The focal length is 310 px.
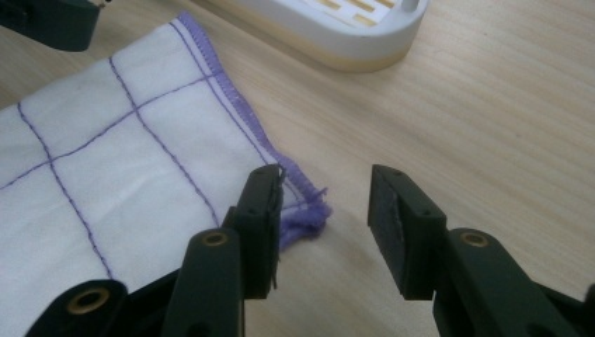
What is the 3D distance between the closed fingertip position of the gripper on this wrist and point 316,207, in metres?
0.020

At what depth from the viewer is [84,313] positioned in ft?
0.166

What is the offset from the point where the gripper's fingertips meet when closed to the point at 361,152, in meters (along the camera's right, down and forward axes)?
(0.022, -0.014, 0.032)

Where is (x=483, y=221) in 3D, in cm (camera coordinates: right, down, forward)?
(8.0, 2.3, 13.0)

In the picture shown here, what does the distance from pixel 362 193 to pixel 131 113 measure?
124 millimetres

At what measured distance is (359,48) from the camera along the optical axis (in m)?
0.145

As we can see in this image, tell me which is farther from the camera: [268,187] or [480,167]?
[480,167]

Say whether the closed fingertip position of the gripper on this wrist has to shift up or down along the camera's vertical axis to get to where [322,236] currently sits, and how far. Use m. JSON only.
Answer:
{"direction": "down", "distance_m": 0.022}

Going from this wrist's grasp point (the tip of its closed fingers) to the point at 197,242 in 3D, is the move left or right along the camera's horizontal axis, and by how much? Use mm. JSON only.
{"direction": "left", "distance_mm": 30}

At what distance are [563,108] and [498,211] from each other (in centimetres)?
6.8

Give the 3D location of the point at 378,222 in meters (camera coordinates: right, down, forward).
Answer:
(0.024, 0.016, 0.091)

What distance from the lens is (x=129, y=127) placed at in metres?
0.154

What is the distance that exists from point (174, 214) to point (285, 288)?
5.9cm

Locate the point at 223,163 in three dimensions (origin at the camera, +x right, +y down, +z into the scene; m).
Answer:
(-0.035, -0.002, 0.144)

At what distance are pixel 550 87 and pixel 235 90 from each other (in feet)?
0.529

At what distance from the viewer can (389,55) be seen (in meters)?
0.153

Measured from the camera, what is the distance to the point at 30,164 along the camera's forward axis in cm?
14.8

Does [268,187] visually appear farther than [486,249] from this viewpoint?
Yes

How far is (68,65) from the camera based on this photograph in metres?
0.171

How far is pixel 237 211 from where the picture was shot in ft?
0.241

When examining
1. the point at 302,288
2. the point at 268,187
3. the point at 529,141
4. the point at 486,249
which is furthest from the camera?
the point at 529,141

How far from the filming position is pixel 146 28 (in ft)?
0.591

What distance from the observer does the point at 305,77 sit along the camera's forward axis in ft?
0.532

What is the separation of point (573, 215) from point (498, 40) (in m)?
0.099

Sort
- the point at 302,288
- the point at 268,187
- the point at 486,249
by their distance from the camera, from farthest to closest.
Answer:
the point at 302,288 → the point at 268,187 → the point at 486,249

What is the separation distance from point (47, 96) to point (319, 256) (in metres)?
0.167
